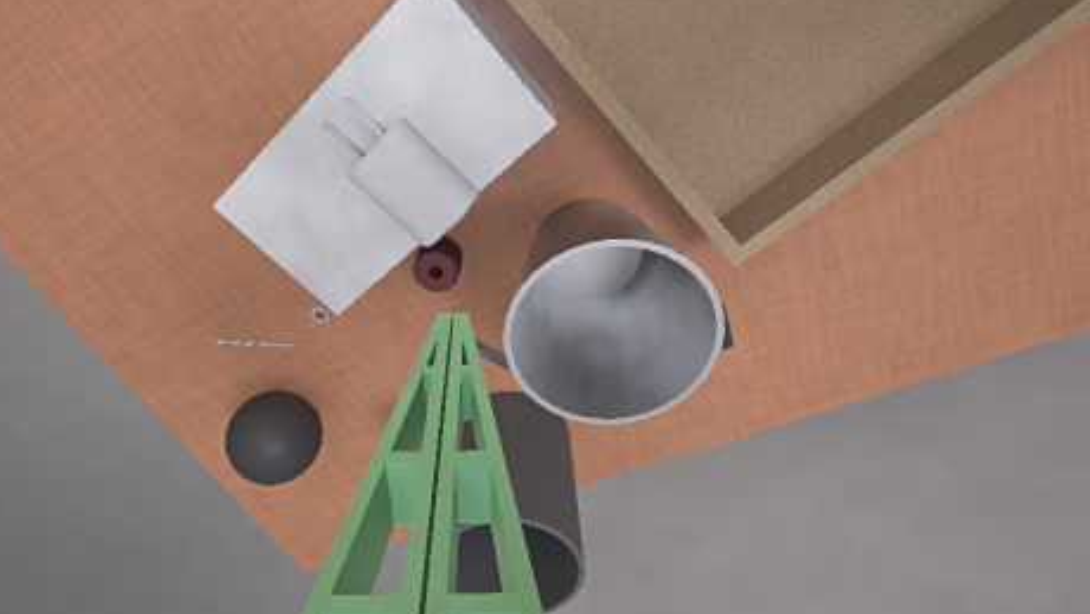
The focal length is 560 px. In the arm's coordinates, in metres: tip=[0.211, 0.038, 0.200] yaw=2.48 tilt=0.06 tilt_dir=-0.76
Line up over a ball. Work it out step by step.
Ball: pixel (273, 437)
Going straight down, the gripper lands at: (483, 183)
Offset right in the picture ≈ -0.119 m
Offset up in the picture ≈ -0.133 m
Picture right, in the arm's axes = (cos(yaw), sin(yaw)) = (cos(2.48), sin(2.48)) = (-0.789, 0.614)
Picture up, in the arm's axes = (-sin(yaw), cos(yaw)) = (-0.614, -0.789)
Move = offset right * picture right + offset up * picture up = -0.119 * (-0.789, 0.614) + (-0.133) * (-0.614, -0.789) = (0.176, 0.032) m
Target = tip + move = (0.211, 0.038) + (0.176, 0.032) = (0.387, 0.070) m
Length of the move = sqrt(0.176^2 + 0.032^2) = 0.179 m
Lined up to begin with (within 0.02 m)? 0.179 >= 0.02, so no
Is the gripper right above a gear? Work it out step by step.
Gear: pixel (441, 257)
Going straight down, the gripper lands at: (483, 183)
Offset right in the picture ≈ -0.021 m
Offset up in the picture ≈ -0.032 m
Picture right, in the arm's axes = (cos(yaw), sin(yaw)) = (cos(2.48), sin(2.48)) = (-0.789, 0.614)
Picture up, in the arm's axes = (-sin(yaw), cos(yaw)) = (-0.614, -0.789)
Move = offset right * picture right + offset up * picture up = -0.021 * (-0.789, 0.614) + (-0.032) * (-0.614, -0.789) = (0.036, 0.012) m
Target = tip + move = (0.211, 0.038) + (0.036, 0.012) = (0.247, 0.050) m
Length of the move = sqrt(0.036^2 + 0.012^2) = 0.038 m
Lined up (within 0.02 m)? 0.038 >= 0.02, so no
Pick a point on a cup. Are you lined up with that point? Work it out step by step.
Cup: pixel (610, 318)
Going straight down, the gripper lands at: (483, 183)
Offset right in the picture ≈ 0.068 m
Offset up in the picture ≈ -0.066 m
Picture right, in the arm's axes = (cos(yaw), sin(yaw)) = (cos(2.48), sin(2.48)) = (-0.789, 0.614)
Picture up, in the arm's axes = (-sin(yaw), cos(yaw)) = (-0.614, -0.789)
Move = offset right * picture right + offset up * picture up = 0.068 * (-0.789, 0.614) + (-0.066) * (-0.614, -0.789) = (-0.013, 0.094) m
Target = tip + move = (0.211, 0.038) + (-0.013, 0.094) = (0.198, 0.132) m
Length of the move = sqrt((-0.013)^2 + 0.094^2) = 0.095 m
Lined up (within 0.02 m)? 0.095 >= 0.02, so no
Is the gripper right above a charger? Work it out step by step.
Charger: pixel (408, 178)
Going straight down, the gripper lands at: (483, 183)
Offset right in the picture ≈ -0.023 m
Offset up in the picture ≈ 0.028 m
Picture right, in the arm's axes = (cos(yaw), sin(yaw)) = (cos(2.48), sin(2.48)) = (-0.789, 0.614)
Picture up, in the arm's axes = (-sin(yaw), cos(yaw)) = (-0.614, -0.789)
Move = offset right * picture right + offset up * picture up = -0.023 * (-0.789, 0.614) + 0.028 * (-0.614, -0.789) = (0.001, -0.036) m
Target = tip + move = (0.211, 0.038) + (0.001, -0.036) = (0.212, 0.002) m
Length of the move = sqrt(0.001^2 + (-0.036)^2) = 0.036 m
Lined up (within 0.02 m)? 0.036 >= 0.02, so no
